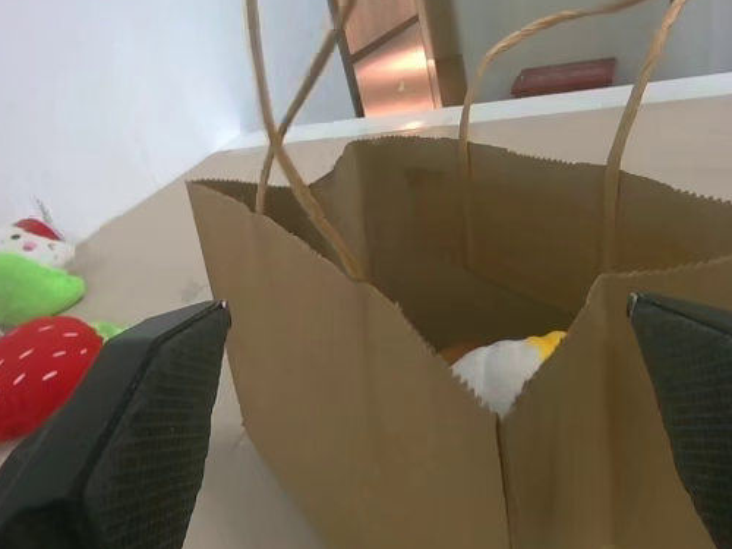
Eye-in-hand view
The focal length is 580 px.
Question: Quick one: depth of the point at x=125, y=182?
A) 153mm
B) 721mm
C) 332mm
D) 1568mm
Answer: B) 721mm

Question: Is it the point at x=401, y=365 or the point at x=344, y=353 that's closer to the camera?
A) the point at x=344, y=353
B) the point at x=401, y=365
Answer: B) the point at x=401, y=365

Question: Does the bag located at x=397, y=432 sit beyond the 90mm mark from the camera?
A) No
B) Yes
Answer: B) Yes

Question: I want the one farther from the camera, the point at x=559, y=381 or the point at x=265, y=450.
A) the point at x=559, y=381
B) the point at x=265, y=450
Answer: B) the point at x=265, y=450

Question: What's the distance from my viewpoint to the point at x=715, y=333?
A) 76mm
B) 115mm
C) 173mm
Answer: A) 76mm

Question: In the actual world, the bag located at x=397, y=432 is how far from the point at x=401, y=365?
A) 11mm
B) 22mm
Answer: B) 22mm

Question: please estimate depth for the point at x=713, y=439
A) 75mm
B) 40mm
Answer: A) 75mm

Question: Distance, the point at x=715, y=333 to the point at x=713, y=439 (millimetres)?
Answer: 14mm

